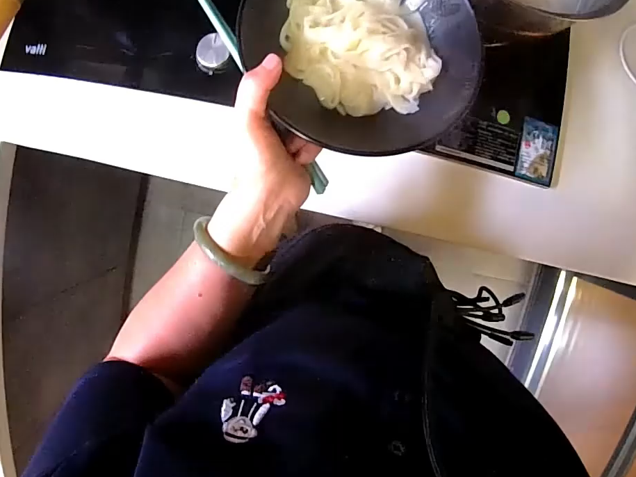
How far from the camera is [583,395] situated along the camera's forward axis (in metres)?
1.265

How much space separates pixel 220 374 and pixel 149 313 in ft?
0.374

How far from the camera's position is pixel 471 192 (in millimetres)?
510

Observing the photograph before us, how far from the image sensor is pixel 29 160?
589 millimetres

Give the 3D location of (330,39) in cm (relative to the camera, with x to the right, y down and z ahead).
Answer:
(1.0, -15.5, 30.9)

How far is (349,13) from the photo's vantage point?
30.8 cm

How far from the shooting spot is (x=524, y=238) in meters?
0.521

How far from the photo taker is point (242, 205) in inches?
11.81

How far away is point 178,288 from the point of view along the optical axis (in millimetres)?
316

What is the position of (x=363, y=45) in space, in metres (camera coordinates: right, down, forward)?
(0.036, -0.149, 0.308)

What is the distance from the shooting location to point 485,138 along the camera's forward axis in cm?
49.4

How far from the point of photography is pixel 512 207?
0.515 m

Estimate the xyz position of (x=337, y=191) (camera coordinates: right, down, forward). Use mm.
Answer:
(24, -57, 527)
